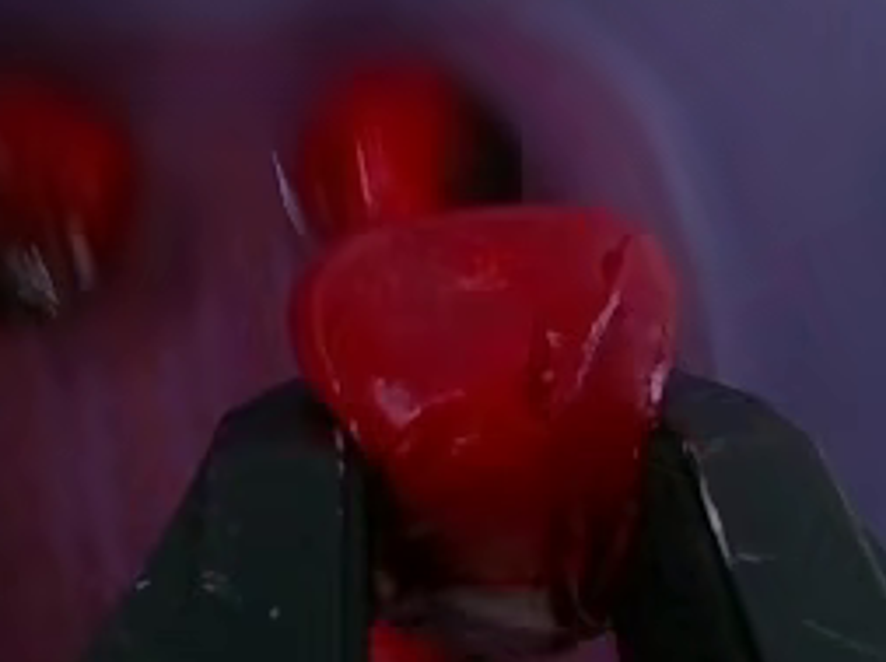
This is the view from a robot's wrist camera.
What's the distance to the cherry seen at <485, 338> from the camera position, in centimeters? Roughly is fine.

8

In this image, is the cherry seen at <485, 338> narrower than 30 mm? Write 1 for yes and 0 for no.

1

